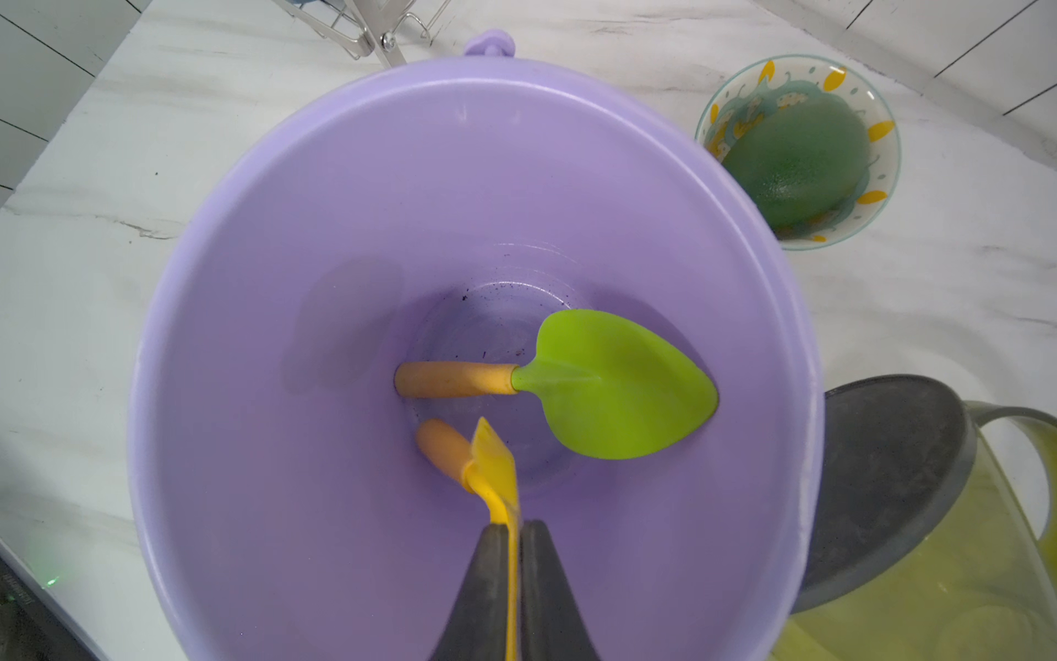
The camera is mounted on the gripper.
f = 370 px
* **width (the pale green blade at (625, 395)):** 0.085 meters
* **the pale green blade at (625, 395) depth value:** 0.174 meters
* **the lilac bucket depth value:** 0.169 meters
